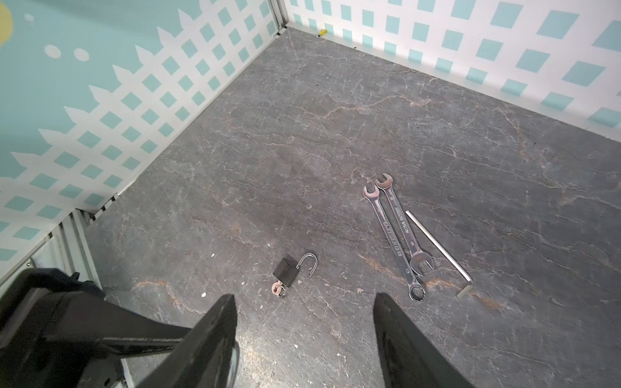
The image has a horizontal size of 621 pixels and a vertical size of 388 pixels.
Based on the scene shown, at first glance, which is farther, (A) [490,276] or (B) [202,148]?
(B) [202,148]

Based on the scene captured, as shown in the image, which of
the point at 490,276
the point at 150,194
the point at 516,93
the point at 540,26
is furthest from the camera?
the point at 150,194

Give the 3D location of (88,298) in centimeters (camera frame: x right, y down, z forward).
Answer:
(-11.9, 5.2, 11.5)

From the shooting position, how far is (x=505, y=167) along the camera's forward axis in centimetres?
32.5

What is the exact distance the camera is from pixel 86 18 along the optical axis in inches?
14.79

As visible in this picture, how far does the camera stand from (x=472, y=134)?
355 mm

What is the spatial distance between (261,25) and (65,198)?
652 mm

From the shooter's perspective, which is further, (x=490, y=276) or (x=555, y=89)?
(x=555, y=89)

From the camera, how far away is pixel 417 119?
0.39 meters

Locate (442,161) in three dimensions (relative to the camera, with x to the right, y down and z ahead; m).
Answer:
(0.210, -0.049, 0.350)

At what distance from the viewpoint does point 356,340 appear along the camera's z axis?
292 millimetres

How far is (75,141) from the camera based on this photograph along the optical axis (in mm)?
456

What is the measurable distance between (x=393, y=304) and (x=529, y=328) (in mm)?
295

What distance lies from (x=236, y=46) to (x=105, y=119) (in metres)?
0.37

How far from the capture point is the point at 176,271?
39.3 cm

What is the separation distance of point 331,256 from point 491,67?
16.20 inches

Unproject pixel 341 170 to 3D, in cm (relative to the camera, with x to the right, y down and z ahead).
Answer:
(5.5, -3.9, 38.7)

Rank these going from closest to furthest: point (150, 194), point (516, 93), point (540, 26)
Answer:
point (540, 26), point (516, 93), point (150, 194)

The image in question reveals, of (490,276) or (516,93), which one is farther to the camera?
(516,93)

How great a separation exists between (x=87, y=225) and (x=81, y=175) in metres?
0.11

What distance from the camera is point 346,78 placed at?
0.47 metres

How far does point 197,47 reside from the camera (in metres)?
0.53

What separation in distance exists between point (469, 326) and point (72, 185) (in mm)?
797
